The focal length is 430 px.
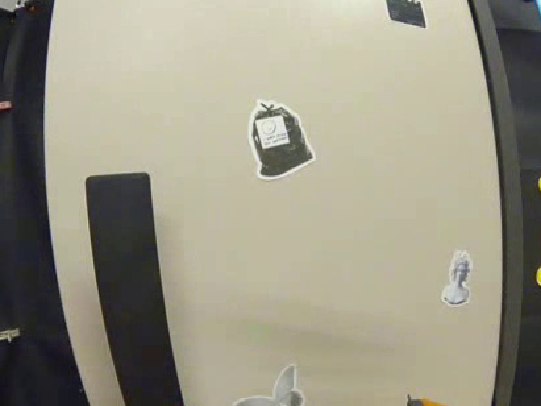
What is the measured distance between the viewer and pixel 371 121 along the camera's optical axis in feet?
0.444

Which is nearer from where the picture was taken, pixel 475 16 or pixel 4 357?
pixel 475 16

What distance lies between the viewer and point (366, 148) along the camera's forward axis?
0.442 feet

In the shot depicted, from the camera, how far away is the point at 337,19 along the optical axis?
131 millimetres

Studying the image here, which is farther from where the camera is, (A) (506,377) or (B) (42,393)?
(B) (42,393)

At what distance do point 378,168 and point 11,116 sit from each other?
1.988 feet

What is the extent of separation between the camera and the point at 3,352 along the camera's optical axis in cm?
49.0

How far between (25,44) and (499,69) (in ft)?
2.150

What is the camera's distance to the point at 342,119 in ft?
0.434

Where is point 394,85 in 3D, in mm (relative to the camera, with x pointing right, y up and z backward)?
(43, 47, -138)

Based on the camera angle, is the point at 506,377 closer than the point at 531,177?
Yes

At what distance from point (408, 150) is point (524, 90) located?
1.204 feet

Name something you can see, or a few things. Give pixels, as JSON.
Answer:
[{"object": "long black vertical handle", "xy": [132, 294]}, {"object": "white door", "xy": [290, 261]}]

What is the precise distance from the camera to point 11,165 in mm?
553

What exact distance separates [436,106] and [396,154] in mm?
28

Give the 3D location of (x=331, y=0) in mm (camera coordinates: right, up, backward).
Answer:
(20, 80, -131)

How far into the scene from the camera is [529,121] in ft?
1.291

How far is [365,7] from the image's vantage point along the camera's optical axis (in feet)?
0.442
